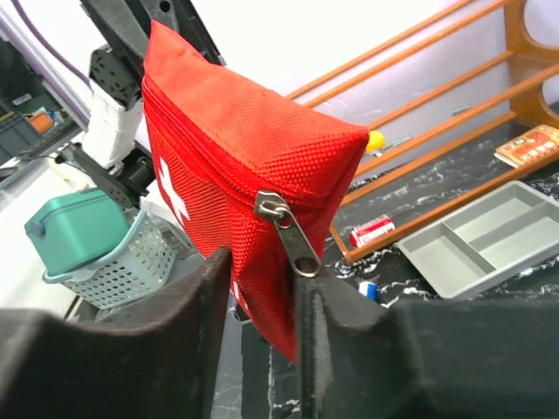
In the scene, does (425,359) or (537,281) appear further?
(537,281)

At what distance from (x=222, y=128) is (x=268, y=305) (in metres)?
0.071

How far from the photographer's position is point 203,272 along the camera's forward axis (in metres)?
0.103

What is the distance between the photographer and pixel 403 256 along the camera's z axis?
0.618 meters

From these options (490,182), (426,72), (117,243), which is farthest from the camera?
(117,243)

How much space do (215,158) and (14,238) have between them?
69.52 inches

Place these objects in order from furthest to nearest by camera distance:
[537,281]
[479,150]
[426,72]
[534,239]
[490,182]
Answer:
1. [479,150]
2. [426,72]
3. [490,182]
4. [534,239]
5. [537,281]

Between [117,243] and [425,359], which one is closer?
[425,359]

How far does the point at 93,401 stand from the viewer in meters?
0.028

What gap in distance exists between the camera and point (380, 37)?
2.289 ft

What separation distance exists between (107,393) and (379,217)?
0.709 metres

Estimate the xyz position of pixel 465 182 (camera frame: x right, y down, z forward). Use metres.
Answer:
(0.371, -0.061, 0.682)

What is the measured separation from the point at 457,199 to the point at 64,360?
2.249 ft

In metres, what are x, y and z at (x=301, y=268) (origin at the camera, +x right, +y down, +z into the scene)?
(0.007, 0.017, 0.107)

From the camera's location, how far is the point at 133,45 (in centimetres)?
23.8

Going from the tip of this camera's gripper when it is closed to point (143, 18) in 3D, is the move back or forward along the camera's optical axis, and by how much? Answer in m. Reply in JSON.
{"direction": "forward", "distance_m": 0.089}

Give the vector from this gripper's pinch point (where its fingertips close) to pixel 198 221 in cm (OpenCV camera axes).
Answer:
(-3.0, -1.3, 1.3)

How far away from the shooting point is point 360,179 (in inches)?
32.51

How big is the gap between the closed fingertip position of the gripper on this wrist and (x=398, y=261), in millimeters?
520

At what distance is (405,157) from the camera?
2.629 ft

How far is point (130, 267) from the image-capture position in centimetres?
80.2

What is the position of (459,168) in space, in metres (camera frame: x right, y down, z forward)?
(0.377, -0.092, 0.716)

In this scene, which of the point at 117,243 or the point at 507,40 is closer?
the point at 507,40

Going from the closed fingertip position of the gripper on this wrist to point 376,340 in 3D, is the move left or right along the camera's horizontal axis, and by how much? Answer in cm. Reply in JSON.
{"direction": "right", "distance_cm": 1.7}

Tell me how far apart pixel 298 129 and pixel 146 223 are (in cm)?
82.4

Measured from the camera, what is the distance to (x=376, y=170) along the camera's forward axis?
821mm

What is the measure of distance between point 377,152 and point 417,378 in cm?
63.5
